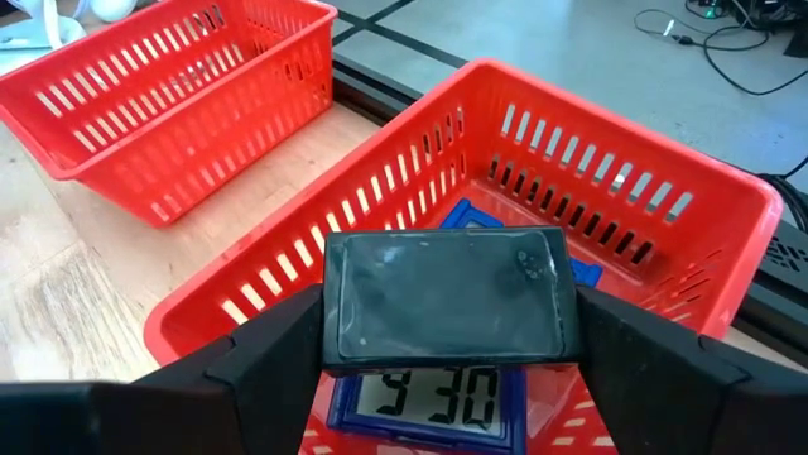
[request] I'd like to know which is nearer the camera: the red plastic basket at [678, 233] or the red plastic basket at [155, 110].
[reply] red plastic basket at [678, 233]
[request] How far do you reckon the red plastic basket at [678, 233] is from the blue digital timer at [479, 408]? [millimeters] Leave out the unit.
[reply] 92
